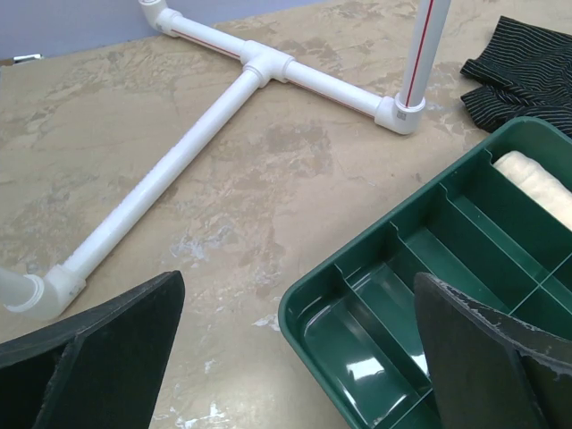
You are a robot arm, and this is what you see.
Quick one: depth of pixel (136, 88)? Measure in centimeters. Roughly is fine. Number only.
52
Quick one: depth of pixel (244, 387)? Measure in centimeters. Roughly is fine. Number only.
34
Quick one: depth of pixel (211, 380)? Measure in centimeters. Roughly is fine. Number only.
35
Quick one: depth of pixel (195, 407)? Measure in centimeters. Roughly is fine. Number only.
34
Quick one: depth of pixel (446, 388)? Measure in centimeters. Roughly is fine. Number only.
11
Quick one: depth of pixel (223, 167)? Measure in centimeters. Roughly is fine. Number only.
45
